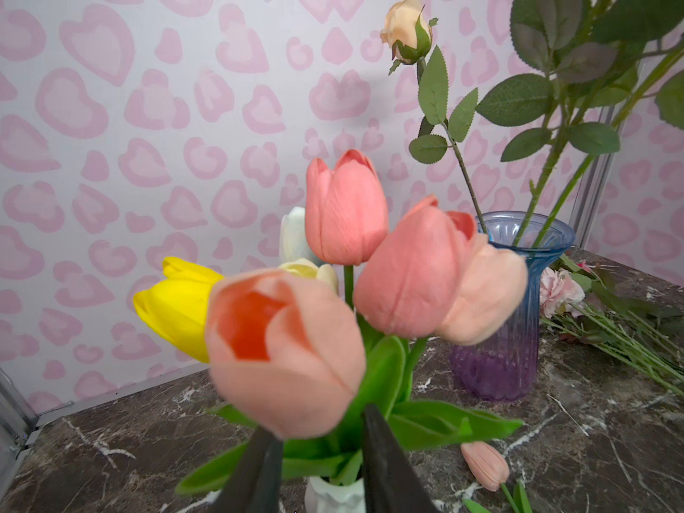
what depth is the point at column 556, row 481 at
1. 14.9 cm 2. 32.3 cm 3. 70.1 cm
2. 32.3 cm
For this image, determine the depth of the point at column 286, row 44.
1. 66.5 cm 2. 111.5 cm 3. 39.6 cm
3. 39.6 cm
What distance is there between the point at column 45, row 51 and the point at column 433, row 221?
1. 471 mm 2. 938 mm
1. 471 mm
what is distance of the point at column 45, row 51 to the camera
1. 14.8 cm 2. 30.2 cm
2. 30.2 cm
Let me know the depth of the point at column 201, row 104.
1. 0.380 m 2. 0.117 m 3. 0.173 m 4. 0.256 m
1. 0.380 m
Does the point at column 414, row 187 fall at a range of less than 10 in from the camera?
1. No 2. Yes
1. No
